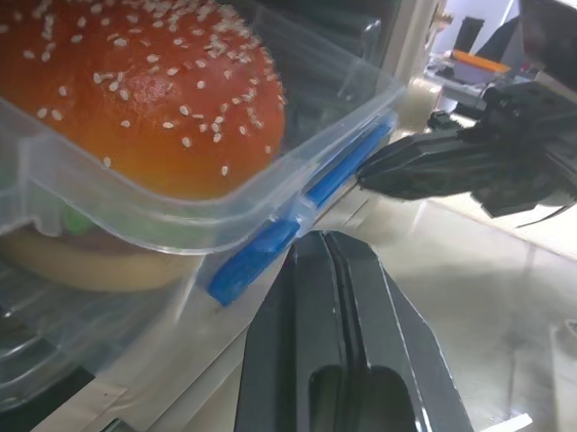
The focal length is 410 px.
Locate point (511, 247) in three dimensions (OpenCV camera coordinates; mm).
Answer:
(184, 26, 327)

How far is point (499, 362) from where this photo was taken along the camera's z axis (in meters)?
0.22

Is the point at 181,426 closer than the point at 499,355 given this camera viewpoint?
Yes

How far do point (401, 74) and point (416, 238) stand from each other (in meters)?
0.12

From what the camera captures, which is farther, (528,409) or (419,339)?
(528,409)

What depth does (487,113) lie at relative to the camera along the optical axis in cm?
20.8

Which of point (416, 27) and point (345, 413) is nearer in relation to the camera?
point (345, 413)

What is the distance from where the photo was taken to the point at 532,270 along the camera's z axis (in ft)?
1.00

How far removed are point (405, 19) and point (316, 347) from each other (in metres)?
0.22

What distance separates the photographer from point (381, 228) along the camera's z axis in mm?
303

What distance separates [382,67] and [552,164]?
0.11m

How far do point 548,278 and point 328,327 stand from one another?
1.001 feet

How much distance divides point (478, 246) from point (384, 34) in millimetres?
180

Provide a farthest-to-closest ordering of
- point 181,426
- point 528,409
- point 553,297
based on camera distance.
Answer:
point 553,297 → point 528,409 → point 181,426

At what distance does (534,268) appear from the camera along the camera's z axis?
1.003ft

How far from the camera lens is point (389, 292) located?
0.07m

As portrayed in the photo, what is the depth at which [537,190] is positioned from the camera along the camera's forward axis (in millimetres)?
206

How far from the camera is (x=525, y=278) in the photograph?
0.958ft

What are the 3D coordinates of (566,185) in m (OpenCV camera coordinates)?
(0.122, -0.013, 0.174)

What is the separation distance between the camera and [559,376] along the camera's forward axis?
0.22 meters

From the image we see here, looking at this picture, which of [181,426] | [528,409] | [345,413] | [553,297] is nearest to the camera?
[345,413]

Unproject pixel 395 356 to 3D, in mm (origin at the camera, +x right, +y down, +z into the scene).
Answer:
(16, 21, 60)

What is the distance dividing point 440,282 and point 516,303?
55mm
